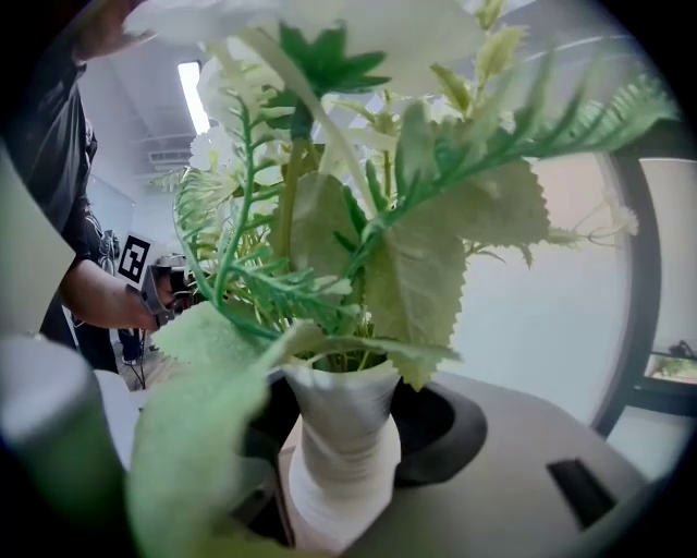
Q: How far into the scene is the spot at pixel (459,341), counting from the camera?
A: 69.1 cm
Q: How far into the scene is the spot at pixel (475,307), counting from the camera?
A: 63.6 cm
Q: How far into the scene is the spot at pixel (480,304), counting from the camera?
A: 61.5 cm
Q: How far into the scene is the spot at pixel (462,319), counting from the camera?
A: 68.9 cm
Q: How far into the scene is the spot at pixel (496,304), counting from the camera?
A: 55.5 cm
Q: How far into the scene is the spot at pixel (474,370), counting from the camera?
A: 60.5 cm
